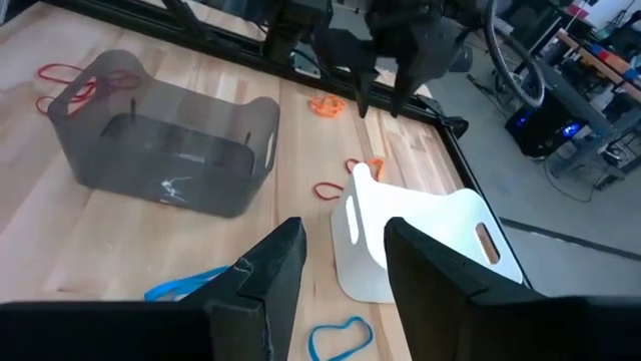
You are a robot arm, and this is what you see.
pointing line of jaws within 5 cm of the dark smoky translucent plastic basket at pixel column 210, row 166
No.
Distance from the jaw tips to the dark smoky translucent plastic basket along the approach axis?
18.3 cm.
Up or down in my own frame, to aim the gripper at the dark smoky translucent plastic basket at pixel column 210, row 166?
Down.
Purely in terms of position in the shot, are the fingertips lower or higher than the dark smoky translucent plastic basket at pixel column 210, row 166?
Lower.
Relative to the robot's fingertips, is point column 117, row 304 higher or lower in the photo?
Lower.
